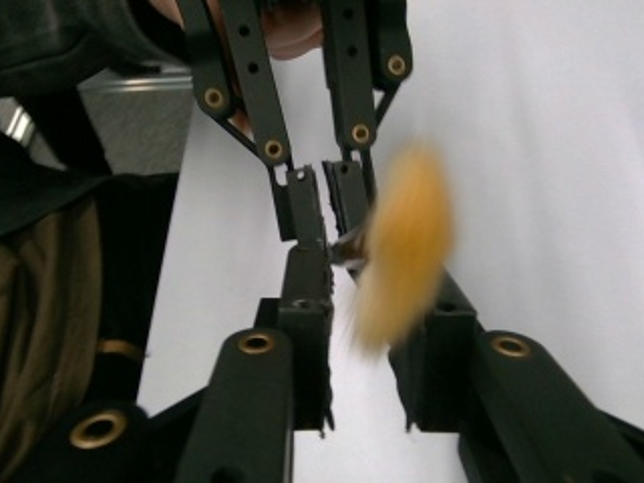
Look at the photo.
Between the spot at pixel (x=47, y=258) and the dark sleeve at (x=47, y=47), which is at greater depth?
the spot at pixel (x=47, y=258)
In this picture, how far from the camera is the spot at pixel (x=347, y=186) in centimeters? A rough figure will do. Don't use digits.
thirteen centimetres
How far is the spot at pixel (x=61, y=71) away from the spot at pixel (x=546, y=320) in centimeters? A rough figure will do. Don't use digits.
thirty-two centimetres
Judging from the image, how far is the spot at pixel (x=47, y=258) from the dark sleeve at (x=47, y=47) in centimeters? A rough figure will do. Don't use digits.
seventeen centimetres
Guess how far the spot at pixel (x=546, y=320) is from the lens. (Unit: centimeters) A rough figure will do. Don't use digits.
twenty-three centimetres
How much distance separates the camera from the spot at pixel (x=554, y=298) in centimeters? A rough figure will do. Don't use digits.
twenty-four centimetres
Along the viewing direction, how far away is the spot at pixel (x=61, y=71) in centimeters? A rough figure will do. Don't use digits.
twenty-eight centimetres
